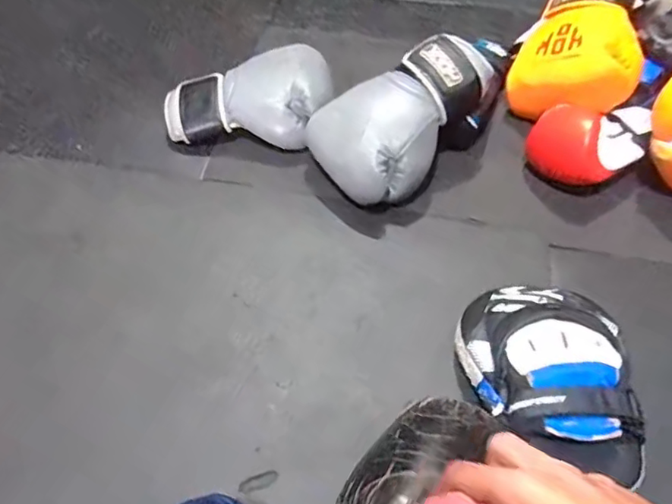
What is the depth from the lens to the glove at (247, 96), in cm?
90.2
